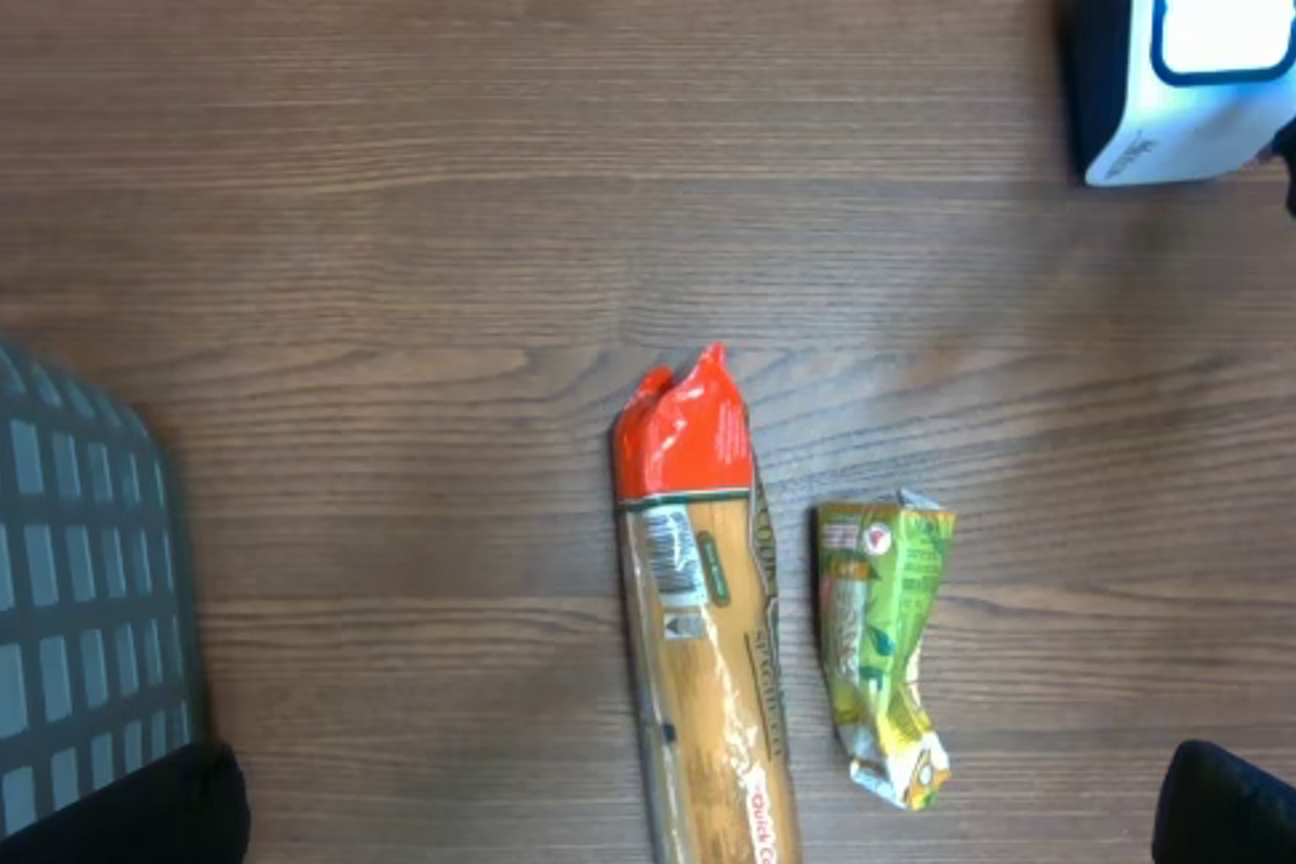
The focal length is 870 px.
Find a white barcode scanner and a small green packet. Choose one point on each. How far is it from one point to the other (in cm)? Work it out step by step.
White barcode scanner: at (1190, 68), depth ≈ 39.5 cm
Small green packet: at (886, 537), depth ≈ 37.8 cm
Offset across the image ≈ 25.9 cm
Depth offset = 39.5 − 37.8 = 1.7 cm
Straight-line distance = √(offset across the image² + depth offset²) = √(25.9² + 1.7²) = 26.0 cm
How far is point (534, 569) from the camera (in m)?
0.424
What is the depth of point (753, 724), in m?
0.377
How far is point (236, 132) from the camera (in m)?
0.429
